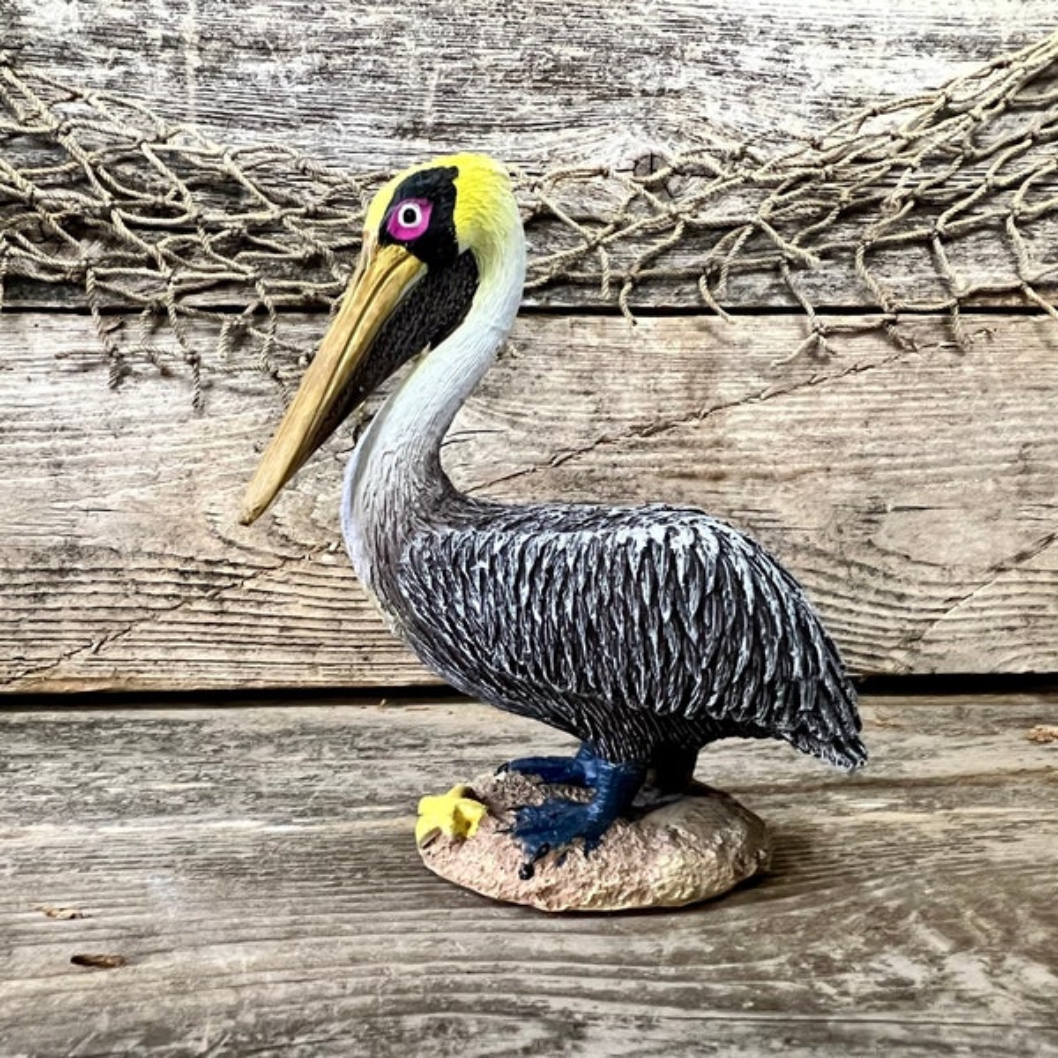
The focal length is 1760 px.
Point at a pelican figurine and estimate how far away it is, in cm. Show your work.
Location: (543, 572)
Edges: (353, 275), (697, 757)
Size in the image = √((697 - 353)² + (757 - 275)²) = 592 px
True size ≈ 13.2 cm
Depth = focal length · true size / size in the image = 1760 · 13.2 / 592 = 39.2 cm
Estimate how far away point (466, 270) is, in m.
0.40
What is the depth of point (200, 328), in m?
0.54
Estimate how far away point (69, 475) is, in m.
0.54
